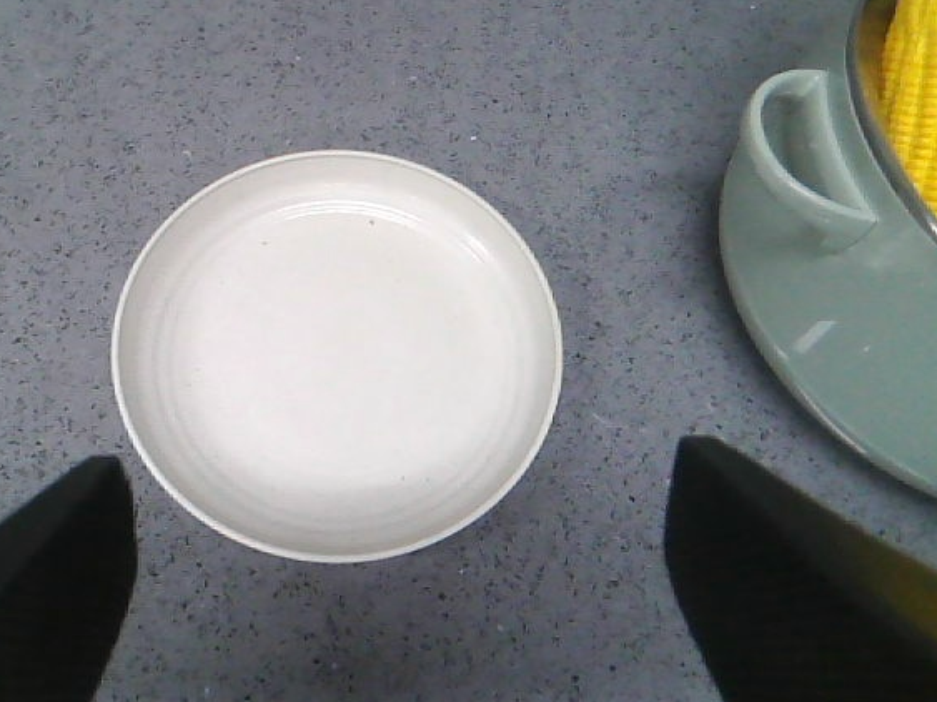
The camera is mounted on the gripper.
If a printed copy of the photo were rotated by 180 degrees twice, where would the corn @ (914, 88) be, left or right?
Right
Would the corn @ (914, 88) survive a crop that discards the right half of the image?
No
